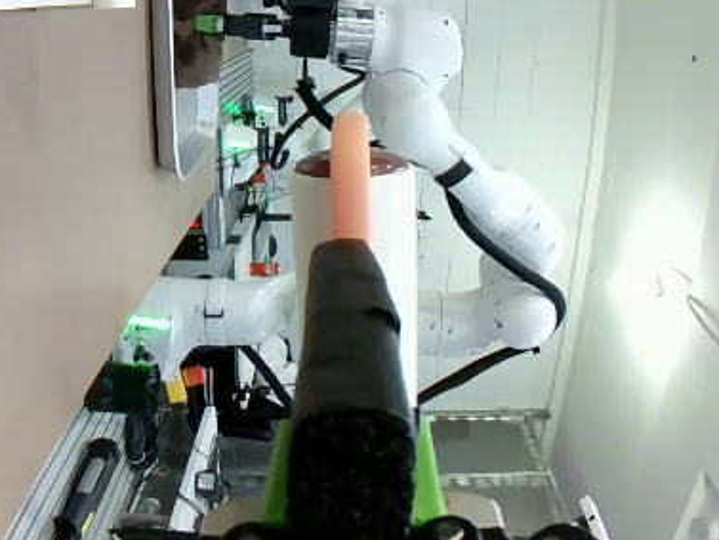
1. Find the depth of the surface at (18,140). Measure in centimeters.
Roughly 42.3 cm
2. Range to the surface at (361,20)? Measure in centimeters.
Roughly 84.8 cm
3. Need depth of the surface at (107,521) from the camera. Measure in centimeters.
Roughly 97.5 cm
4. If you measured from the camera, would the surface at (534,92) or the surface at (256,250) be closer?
The surface at (256,250)
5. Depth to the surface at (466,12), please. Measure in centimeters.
Roughly 372.6 cm
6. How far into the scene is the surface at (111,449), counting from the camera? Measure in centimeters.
Roughly 98.0 cm
